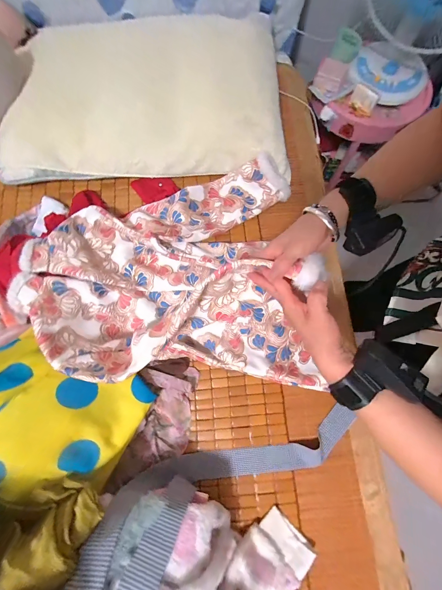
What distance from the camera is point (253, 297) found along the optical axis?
43.6 centimetres

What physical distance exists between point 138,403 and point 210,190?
49.6 cm

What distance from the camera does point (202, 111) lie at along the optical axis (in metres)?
0.55

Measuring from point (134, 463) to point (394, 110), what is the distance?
42.84 inches

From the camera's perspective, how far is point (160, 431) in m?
0.53

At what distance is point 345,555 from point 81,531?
0.48 metres

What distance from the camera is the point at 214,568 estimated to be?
1.326 feet

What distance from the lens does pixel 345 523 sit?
54.7 cm

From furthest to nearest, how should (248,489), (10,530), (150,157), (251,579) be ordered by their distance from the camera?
(150,157)
(248,489)
(251,579)
(10,530)

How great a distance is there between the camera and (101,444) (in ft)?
1.47

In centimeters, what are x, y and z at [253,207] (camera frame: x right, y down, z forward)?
(7.6, -21.0, 62.8)

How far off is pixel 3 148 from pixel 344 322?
2.860ft

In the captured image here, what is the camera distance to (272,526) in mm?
492

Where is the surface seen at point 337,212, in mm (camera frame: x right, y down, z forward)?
(154, -110, 351)

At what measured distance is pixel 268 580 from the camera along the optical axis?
44.9 cm

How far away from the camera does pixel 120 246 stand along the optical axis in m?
0.60

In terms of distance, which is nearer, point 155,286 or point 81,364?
point 81,364

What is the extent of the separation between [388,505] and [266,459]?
0.24 m

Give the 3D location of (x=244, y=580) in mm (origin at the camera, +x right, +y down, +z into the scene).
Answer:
(35, 440, 438)

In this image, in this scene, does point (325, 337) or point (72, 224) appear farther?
point (72, 224)

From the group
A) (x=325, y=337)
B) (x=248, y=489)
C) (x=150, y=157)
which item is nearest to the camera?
(x=325, y=337)

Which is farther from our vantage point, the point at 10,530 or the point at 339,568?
the point at 339,568

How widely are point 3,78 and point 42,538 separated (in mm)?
865
